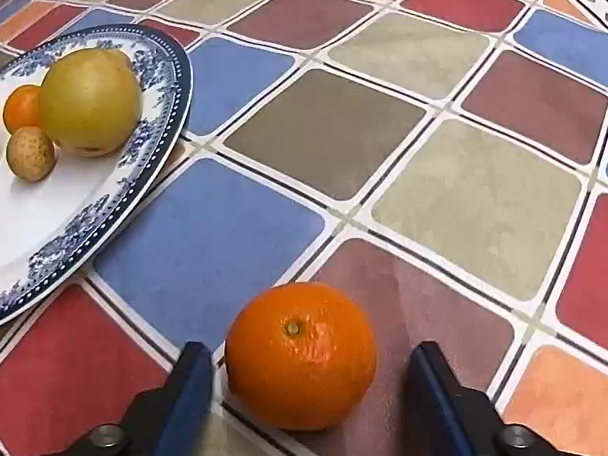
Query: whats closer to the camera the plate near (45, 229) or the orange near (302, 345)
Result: the orange
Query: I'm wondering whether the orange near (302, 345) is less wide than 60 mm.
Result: yes
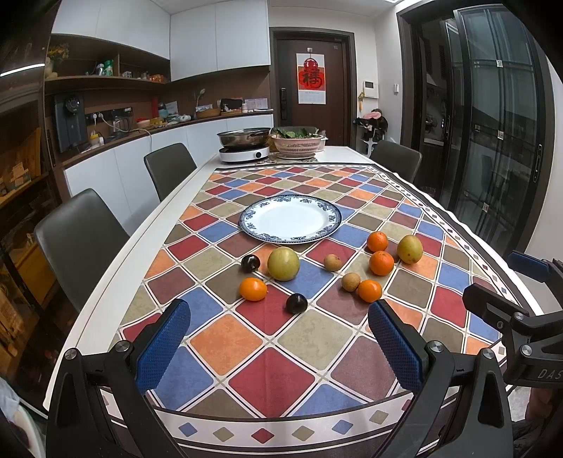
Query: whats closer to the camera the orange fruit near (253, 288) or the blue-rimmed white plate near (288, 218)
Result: the orange fruit
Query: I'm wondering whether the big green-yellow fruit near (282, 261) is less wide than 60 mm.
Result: yes
